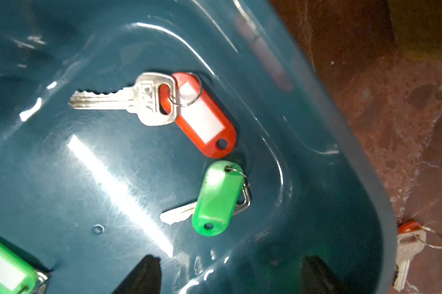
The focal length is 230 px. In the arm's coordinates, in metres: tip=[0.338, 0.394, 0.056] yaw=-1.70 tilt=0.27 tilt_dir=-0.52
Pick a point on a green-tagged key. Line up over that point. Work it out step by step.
Green-tagged key: pixel (219, 197)
Where the gripper would land: (225, 217)
Offset right in the picture ≈ -0.003 m
Offset up in the picture ≈ 0.012 m
Picture right, in the arm's axes = (cos(yaw), sin(yaw)) = (cos(-1.70), sin(-1.70)) = (-0.129, -0.992)
Picture up, in the arm's axes = (-sin(yaw), cos(yaw)) = (0.992, -0.129)
Move = offset right · picture right + offset up · picture up = -0.003 · (-0.129, -0.992) + 0.012 · (0.992, -0.129) = (0.012, 0.001) m
New position = tip + move = (0.338, 0.394) + (0.012, 0.001) = (0.350, 0.395) m
Length of the move = √(0.012² + 0.001²) = 0.012 m
Lined up to begin with (within 0.02 m)? 0.012 < 0.02, so yes
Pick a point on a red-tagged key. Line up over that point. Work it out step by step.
Red-tagged key: pixel (205, 113)
Where the gripper would land: (225, 217)
Offset right in the picture ≈ -0.010 m
Offset up in the picture ≈ 0.054 m
Picture right, in the arm's axes = (cos(yaw), sin(yaw)) = (cos(-1.70), sin(-1.70)) = (-0.129, -0.992)
Picture up, in the arm's axes = (-sin(yaw), cos(yaw)) = (0.992, -0.129)
Move = offset right · picture right + offset up · picture up = -0.010 · (-0.129, -0.992) + 0.054 · (0.992, -0.129) = (0.055, 0.003) m
New position = tip + move = (0.338, 0.394) + (0.055, 0.003) = (0.393, 0.397) m
Length of the move = √(0.055² + 0.003²) = 0.055 m
Lined up to begin with (within 0.02 m)? 0.055 ≥ 0.02, so no
